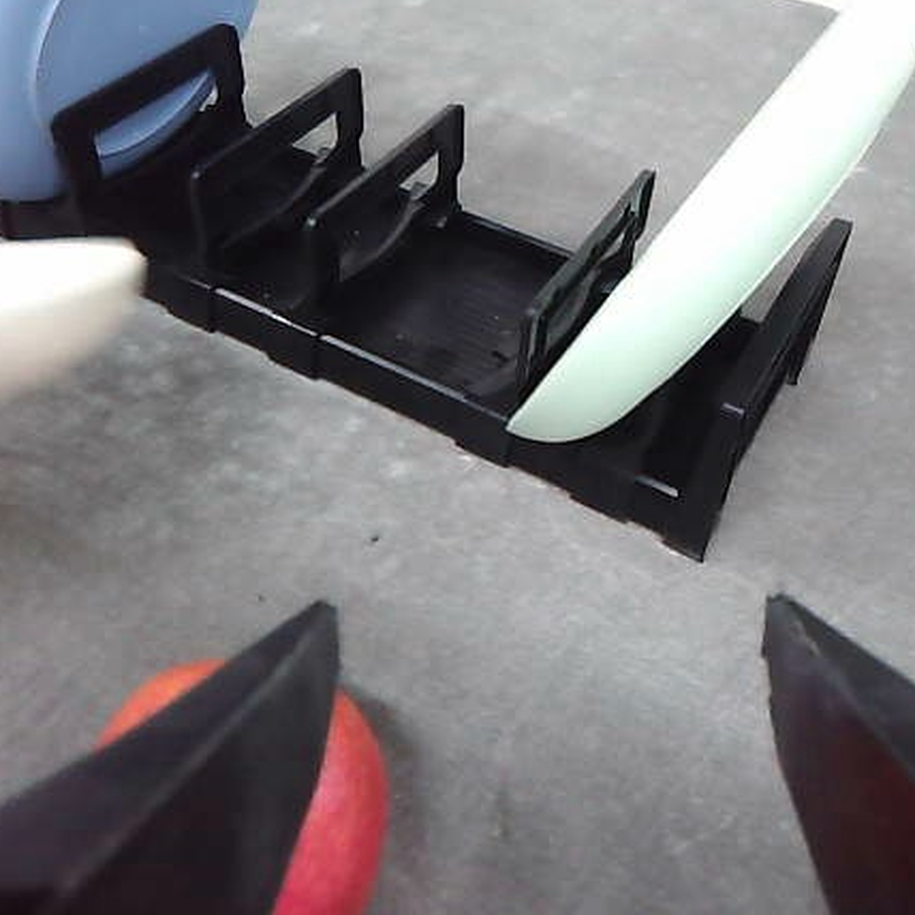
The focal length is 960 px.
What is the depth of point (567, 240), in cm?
47.9
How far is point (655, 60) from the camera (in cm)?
60.9
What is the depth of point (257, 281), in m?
0.423
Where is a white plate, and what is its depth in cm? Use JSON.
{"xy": [772, 182], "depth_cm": 23.8}
